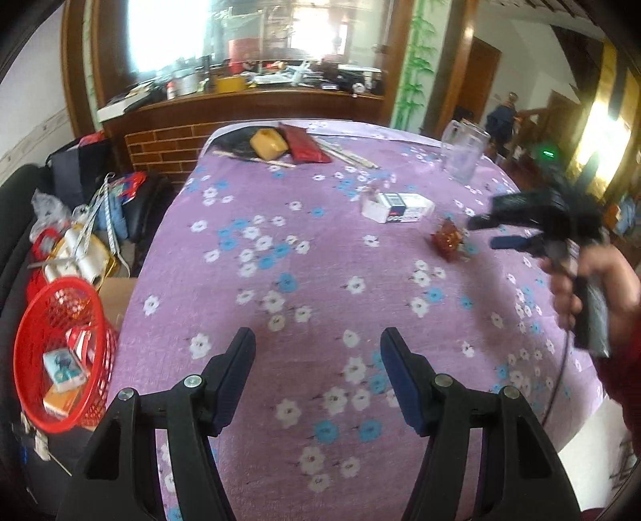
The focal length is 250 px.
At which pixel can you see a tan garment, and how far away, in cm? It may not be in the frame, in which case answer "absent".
absent
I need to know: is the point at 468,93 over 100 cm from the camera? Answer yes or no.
yes
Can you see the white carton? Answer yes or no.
yes
